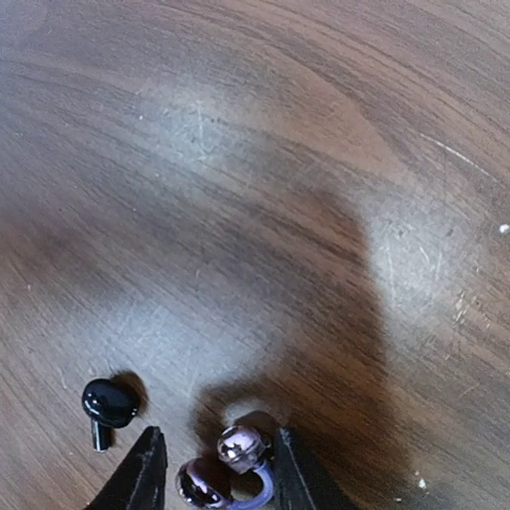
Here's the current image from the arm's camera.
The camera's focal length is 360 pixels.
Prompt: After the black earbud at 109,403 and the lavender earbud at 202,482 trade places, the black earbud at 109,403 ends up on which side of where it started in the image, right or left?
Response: right

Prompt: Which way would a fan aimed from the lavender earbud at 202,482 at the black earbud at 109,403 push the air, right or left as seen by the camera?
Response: left

